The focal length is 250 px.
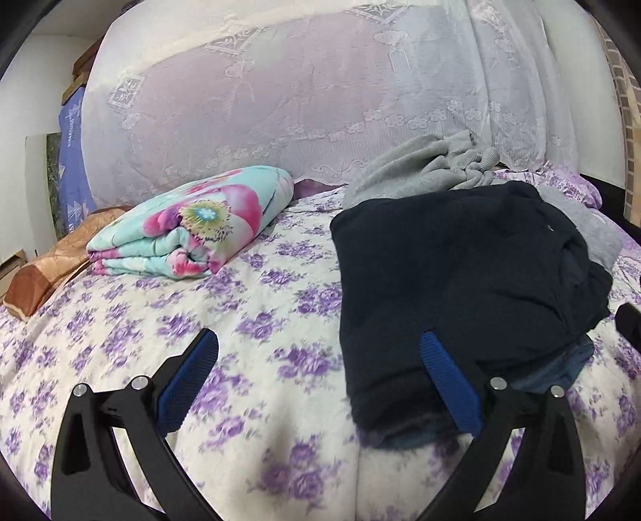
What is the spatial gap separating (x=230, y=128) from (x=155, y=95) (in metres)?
0.331

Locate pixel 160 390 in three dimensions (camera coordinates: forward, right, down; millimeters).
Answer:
(61, -52, 42)

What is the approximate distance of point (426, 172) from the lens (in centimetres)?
24.6

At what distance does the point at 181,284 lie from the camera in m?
0.325

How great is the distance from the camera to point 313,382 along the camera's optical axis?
0.185 m

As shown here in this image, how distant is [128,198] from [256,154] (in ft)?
1.839

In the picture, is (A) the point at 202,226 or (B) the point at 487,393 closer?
(B) the point at 487,393

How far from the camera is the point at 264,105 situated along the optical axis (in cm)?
58.4

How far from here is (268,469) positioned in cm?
11.8

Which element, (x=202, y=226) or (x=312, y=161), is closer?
(x=202, y=226)

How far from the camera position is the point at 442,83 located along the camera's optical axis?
458 mm

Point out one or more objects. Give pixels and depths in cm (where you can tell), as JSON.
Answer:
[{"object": "folded floral quilt", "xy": [192, 229], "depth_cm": 32.8}, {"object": "folded dark navy pants", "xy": [453, 257], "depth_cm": 14.9}, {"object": "lace-covered headboard", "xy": [305, 92]}, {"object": "crumpled grey sweatshirt", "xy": [425, 164], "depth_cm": 27.3}, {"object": "brown satin pillow", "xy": [52, 261]}]

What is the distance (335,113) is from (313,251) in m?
0.419

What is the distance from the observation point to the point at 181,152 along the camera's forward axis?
0.657 meters

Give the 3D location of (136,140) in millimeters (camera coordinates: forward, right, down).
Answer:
(614, -639, -437)

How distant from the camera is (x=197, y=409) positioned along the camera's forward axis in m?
0.159

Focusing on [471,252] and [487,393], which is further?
[471,252]

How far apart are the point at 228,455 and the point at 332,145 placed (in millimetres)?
685
